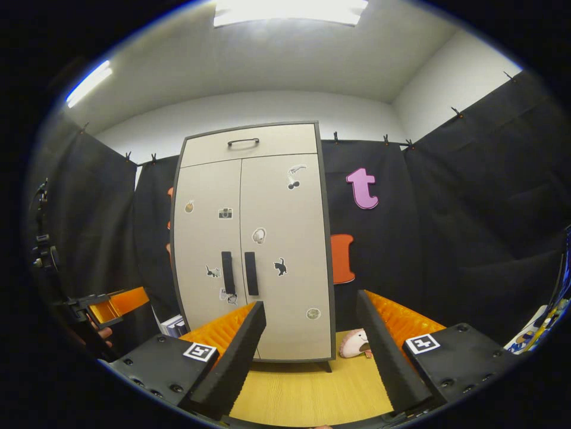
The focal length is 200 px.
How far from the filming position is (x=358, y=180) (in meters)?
1.048

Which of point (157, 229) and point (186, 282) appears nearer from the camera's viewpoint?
point (186, 282)

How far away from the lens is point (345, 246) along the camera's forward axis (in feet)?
3.200

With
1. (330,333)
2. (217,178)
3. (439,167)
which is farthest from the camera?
(439,167)

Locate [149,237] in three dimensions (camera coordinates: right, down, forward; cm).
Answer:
(-90.6, 16.1, 102.5)

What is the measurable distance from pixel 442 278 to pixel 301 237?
0.903m

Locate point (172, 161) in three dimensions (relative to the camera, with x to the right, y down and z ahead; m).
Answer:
(-0.815, -0.425, 1.152)

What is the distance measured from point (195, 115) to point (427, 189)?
234.4 cm

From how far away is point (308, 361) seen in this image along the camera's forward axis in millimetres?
472

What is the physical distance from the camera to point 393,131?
69.52 inches

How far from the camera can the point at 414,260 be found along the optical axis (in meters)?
0.924

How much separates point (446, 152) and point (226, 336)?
131.3 cm

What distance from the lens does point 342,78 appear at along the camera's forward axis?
167.6 cm

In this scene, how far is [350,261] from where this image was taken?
0.959m

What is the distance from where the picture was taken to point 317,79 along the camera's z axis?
5.653 feet

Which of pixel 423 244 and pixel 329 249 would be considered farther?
pixel 423 244

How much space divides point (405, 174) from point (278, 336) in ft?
4.063

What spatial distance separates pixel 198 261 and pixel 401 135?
2.350 m

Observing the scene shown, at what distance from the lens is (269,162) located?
62.8cm

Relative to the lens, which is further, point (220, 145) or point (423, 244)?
point (423, 244)

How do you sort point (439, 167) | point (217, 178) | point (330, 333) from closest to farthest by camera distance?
point (330, 333) < point (217, 178) < point (439, 167)

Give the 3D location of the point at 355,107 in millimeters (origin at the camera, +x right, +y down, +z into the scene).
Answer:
(794, -1468, 1851)

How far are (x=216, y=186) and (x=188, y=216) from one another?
15.8 cm
